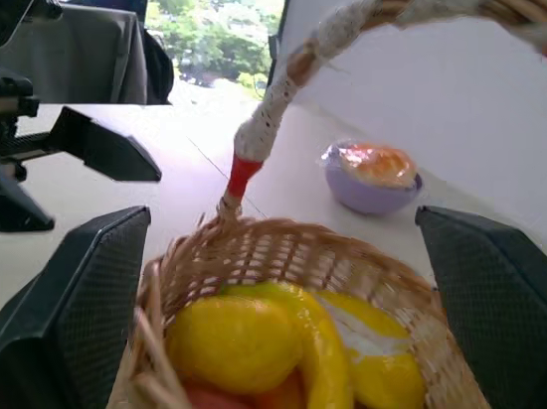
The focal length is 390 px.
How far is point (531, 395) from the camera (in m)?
0.06
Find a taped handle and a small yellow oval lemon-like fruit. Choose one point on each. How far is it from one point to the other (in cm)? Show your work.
Taped handle: pixel (530, 8), depth ≈ 11.3 cm
Small yellow oval lemon-like fruit: pixel (237, 344), depth ≈ 19.6 cm
Gap across the image ≈ 15.6 cm
Depth gap = 19.6 − 11.3 = 8.3 cm
Straight-line distance = √(gap across the image² + depth gap²) = √(15.6² + 8.3²) = 17.7 cm
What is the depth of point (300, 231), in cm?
27.2
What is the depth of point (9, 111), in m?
0.20
